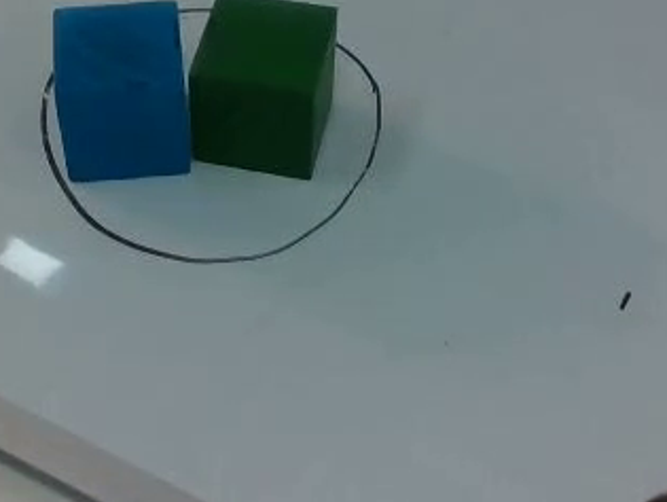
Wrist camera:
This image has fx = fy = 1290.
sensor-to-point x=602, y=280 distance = 0.49 metres
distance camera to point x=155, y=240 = 0.49 metres
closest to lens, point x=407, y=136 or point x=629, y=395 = Point x=629, y=395
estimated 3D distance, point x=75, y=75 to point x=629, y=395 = 0.23 metres
